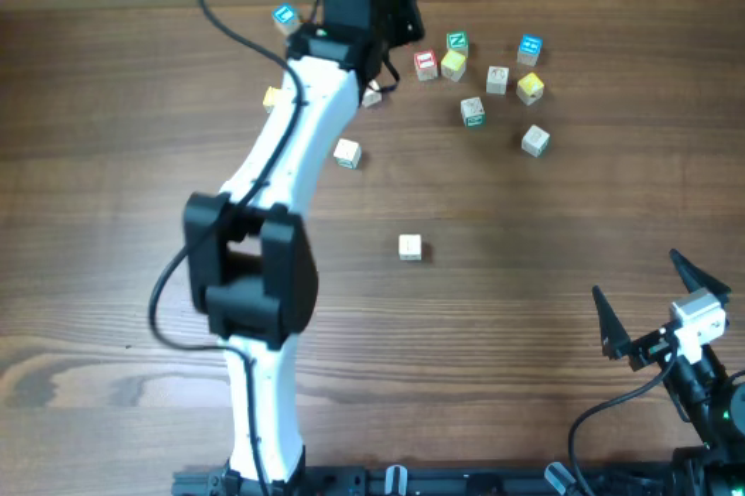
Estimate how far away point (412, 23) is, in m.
0.778
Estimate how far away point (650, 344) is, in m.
0.671
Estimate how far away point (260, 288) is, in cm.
54.3
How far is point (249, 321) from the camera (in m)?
0.555
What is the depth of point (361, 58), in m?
0.625
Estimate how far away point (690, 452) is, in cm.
70.1
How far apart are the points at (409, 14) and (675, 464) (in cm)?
60.0
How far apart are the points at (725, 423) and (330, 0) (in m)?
0.566
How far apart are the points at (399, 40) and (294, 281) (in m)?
0.394
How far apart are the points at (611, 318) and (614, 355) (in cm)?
3.9
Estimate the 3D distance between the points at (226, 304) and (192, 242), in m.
0.062
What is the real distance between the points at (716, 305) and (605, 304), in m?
0.117
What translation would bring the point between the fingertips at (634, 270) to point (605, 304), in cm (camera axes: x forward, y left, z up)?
-2.4, 3.8, -3.6
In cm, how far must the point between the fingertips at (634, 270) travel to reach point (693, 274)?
6.3
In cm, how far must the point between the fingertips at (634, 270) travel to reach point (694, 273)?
6.5
